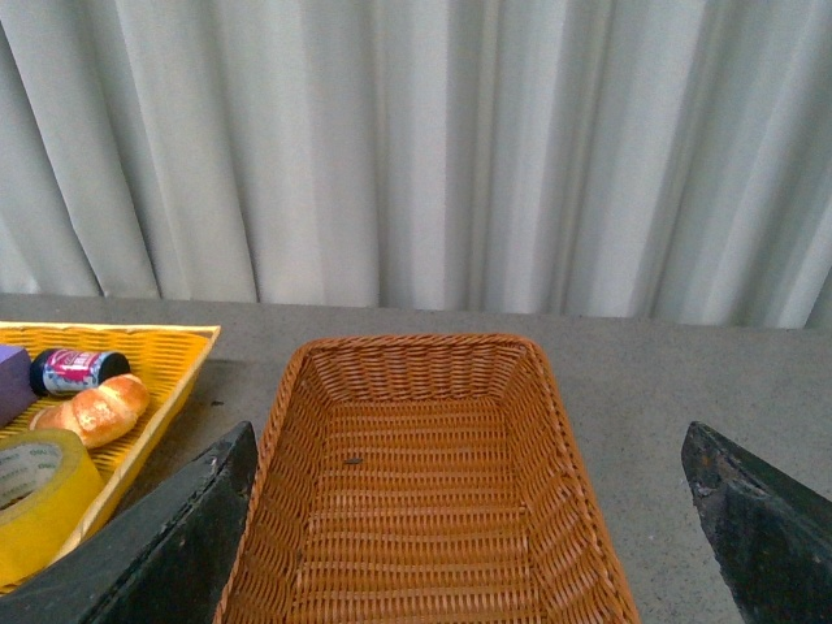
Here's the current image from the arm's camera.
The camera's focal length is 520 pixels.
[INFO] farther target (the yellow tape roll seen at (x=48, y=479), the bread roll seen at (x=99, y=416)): The bread roll
